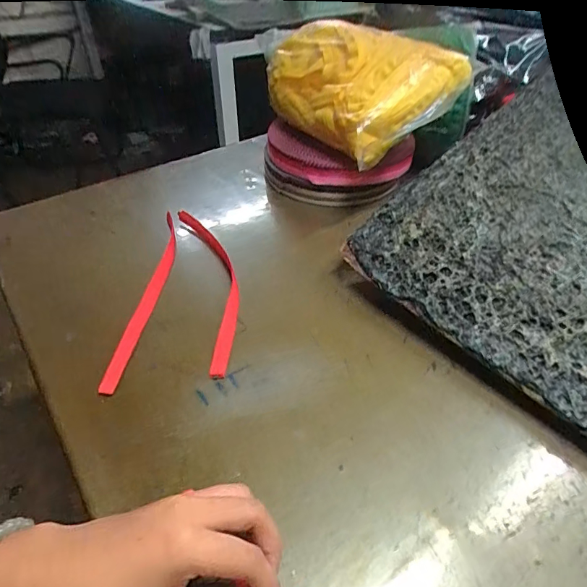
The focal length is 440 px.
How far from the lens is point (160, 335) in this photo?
0.419 meters

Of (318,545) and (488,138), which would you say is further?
(488,138)

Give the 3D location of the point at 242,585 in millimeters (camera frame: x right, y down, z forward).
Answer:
(-32, 182, 276)

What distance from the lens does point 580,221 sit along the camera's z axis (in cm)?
42.3

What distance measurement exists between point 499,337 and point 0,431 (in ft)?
4.452

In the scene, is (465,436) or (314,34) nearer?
(465,436)

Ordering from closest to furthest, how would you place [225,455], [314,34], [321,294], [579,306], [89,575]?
[89,575] < [225,455] < [579,306] < [321,294] < [314,34]

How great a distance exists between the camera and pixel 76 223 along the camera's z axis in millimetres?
621

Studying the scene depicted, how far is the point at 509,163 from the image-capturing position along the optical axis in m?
0.480

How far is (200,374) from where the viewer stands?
1.258 ft

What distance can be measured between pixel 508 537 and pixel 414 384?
4.96 inches

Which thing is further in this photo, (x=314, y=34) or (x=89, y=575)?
(x=314, y=34)

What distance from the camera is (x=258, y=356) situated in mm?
402

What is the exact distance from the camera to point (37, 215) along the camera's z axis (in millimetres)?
621

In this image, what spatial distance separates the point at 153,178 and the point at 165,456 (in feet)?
1.471

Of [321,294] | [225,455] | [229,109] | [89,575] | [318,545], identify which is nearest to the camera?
[89,575]

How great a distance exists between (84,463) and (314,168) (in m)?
0.411

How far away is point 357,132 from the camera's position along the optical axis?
49.5cm

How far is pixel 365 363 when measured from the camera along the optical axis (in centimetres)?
39.5

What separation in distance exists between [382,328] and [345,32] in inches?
15.18

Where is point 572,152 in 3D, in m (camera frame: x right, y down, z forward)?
(0.298, -0.150, 0.473)

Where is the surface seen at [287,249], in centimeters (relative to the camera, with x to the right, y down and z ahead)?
(-0.7, -5.2, 51.9)

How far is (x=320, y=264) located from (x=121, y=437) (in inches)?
10.40
